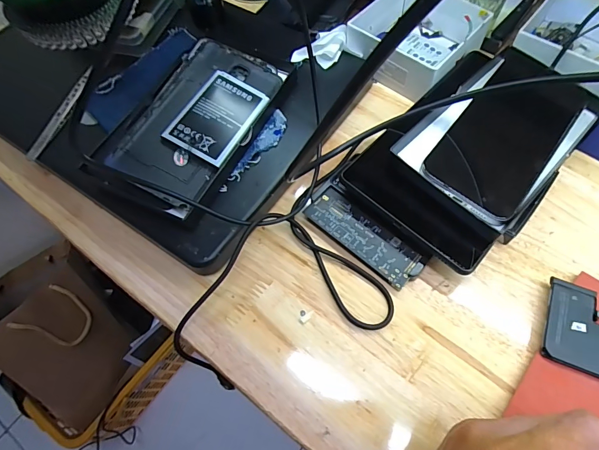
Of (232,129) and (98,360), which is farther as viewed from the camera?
(98,360)

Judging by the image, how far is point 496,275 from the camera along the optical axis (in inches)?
10.65

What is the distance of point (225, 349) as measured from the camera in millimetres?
266

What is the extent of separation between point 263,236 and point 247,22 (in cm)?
26.4

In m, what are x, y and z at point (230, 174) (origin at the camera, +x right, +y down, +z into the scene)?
(-0.055, -0.041, 0.304)

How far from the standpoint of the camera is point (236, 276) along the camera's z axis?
0.952 feet

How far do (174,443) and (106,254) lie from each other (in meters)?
0.756

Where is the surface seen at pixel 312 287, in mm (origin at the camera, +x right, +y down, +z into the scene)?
(11, 48, 280)

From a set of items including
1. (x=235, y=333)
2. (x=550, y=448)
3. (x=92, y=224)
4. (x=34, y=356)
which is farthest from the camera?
(x=34, y=356)

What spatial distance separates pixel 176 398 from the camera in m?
0.905

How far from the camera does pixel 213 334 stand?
0.892 ft

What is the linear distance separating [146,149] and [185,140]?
3.0 cm

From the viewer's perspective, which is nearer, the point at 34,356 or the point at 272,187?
the point at 272,187

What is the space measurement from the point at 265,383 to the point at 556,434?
17.0 cm

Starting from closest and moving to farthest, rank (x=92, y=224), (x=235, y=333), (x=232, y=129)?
(x=235, y=333) < (x=232, y=129) < (x=92, y=224)

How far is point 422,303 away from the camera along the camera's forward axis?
10.48 inches

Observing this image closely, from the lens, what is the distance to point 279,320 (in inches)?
10.64

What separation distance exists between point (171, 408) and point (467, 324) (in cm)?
85.2

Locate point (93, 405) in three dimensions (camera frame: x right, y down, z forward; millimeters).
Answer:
(-431, 380, 811)

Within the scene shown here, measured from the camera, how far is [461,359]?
0.246m

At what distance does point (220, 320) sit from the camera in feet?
0.902

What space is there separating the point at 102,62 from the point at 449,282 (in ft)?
1.200

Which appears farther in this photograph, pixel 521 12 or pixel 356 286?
pixel 521 12
